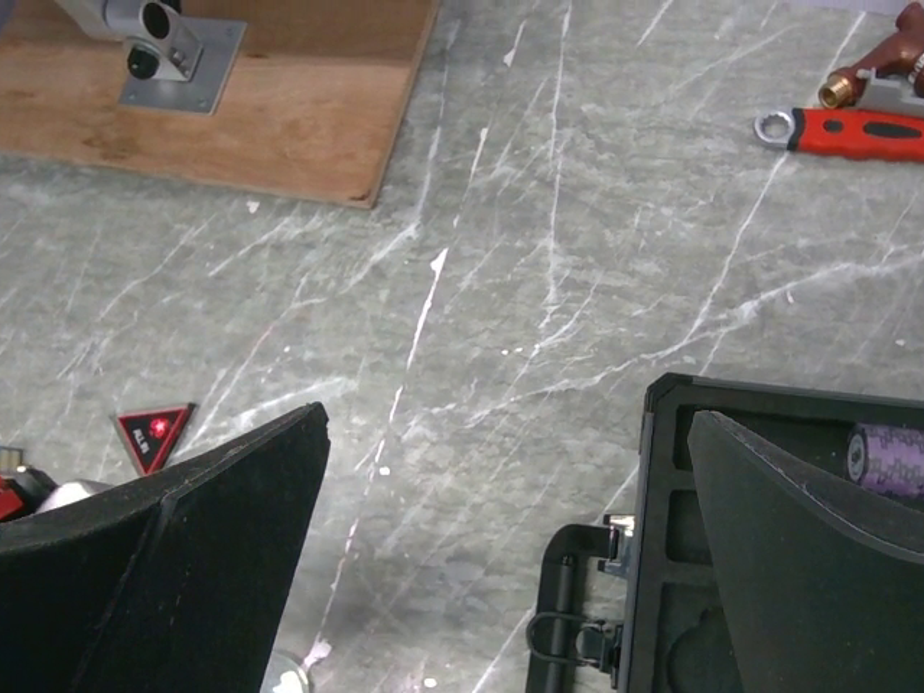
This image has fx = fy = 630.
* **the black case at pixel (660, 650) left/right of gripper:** right
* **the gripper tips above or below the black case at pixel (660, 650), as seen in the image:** above
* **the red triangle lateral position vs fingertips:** left 287 mm
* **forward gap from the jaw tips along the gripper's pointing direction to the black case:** 13 mm
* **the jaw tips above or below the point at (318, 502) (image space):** above
